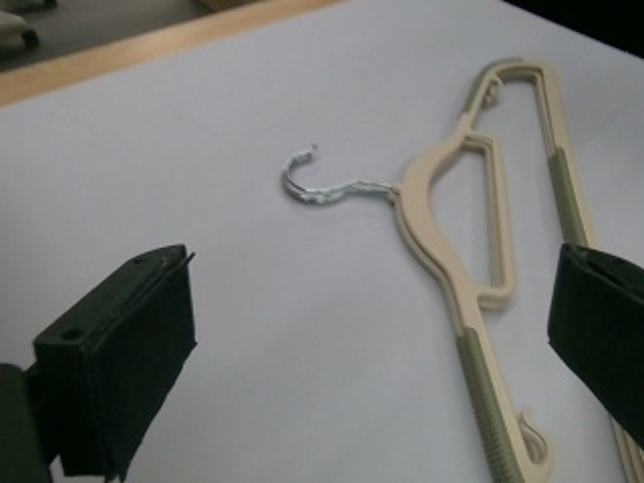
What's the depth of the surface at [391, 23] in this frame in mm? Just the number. 487
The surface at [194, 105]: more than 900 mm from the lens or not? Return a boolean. False
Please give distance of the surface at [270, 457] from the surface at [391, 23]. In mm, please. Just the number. 460
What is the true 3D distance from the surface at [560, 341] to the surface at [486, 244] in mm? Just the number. 200
